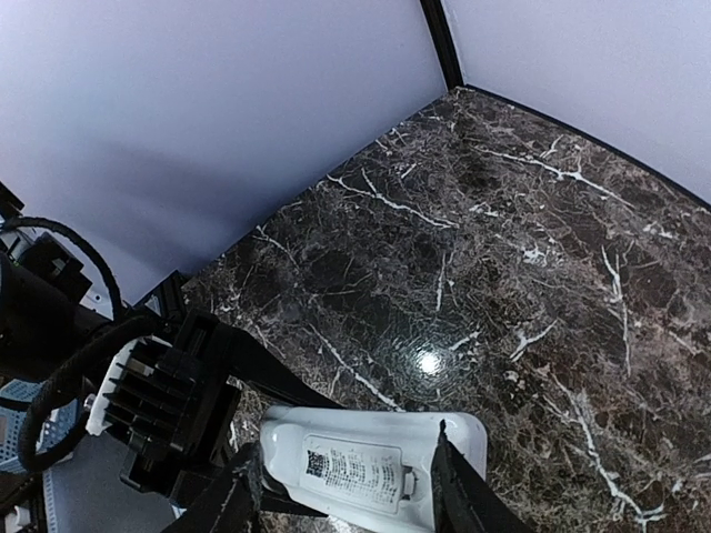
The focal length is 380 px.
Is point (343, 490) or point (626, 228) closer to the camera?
point (343, 490)

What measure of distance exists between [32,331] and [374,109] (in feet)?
2.348

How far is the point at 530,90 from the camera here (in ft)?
1.932

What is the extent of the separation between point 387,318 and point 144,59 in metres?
0.524

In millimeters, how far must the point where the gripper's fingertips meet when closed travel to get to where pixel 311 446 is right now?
66

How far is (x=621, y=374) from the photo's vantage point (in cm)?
31.6

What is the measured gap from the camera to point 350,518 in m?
0.128

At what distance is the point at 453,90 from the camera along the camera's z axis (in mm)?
717

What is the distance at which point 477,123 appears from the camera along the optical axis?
62.7 centimetres

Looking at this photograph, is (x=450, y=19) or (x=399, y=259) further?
(x=450, y=19)

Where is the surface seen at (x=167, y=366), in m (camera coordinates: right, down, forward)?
(-0.052, 0.029, 0.100)

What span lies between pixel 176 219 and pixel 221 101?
226 millimetres

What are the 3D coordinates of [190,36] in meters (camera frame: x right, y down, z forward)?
(-0.241, -0.360, 0.484)

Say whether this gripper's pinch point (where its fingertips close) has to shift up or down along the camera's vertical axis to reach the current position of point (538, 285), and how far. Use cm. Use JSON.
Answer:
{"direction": "up", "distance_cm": 3.0}

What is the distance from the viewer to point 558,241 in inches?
17.13

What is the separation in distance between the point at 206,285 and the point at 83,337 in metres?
0.494

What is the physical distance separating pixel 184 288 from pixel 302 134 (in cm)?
36.3

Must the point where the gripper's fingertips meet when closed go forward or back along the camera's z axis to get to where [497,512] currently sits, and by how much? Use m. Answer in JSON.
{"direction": "back", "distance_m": 0.035}

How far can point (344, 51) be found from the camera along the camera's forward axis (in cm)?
62.4

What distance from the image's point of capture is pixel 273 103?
2.030ft

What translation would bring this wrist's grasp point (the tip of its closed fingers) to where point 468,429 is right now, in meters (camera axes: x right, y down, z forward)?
(0.040, 0.001, 0.018)

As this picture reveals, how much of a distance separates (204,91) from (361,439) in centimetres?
59.0

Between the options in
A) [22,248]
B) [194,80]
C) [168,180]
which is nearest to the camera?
[22,248]

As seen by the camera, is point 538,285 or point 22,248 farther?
point 538,285

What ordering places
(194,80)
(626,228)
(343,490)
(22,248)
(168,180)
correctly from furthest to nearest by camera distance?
(168,180)
(194,80)
(626,228)
(22,248)
(343,490)

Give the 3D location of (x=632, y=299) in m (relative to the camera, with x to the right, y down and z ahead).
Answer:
(0.332, 0.037, 0.352)

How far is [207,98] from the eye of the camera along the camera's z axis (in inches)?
21.86
